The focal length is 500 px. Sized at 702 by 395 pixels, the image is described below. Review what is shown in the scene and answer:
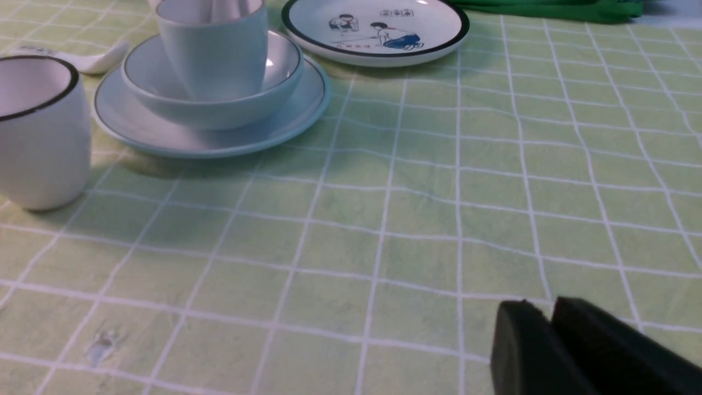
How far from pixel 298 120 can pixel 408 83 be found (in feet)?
0.429

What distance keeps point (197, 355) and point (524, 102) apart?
1.118 feet

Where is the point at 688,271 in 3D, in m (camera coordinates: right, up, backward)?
(0.197, -0.039, -0.302)

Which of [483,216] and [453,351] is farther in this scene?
[483,216]

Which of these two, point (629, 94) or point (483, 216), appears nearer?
point (483, 216)

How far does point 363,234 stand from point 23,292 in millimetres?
190

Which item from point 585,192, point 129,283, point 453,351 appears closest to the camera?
point 453,351

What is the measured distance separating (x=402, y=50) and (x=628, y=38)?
0.266 metres

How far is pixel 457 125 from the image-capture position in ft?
1.344

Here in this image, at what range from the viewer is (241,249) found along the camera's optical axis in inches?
11.70

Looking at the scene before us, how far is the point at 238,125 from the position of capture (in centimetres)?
34.4

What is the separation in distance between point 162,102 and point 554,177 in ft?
0.910

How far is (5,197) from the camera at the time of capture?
0.984 feet

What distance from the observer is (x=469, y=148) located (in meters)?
0.386

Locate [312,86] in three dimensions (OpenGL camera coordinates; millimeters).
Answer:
(-40, 99, -411)

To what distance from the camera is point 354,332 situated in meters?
0.259

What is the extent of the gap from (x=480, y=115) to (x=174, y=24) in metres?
0.246

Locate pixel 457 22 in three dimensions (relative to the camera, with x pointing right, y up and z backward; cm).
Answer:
(10.0, 19.2, -51.8)

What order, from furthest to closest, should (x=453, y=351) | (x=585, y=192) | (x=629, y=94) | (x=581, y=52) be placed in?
(x=581, y=52), (x=629, y=94), (x=585, y=192), (x=453, y=351)

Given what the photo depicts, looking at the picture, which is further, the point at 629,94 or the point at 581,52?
the point at 581,52

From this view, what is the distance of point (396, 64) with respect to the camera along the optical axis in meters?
0.453

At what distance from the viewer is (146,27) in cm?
51.7

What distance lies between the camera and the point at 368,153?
374 millimetres
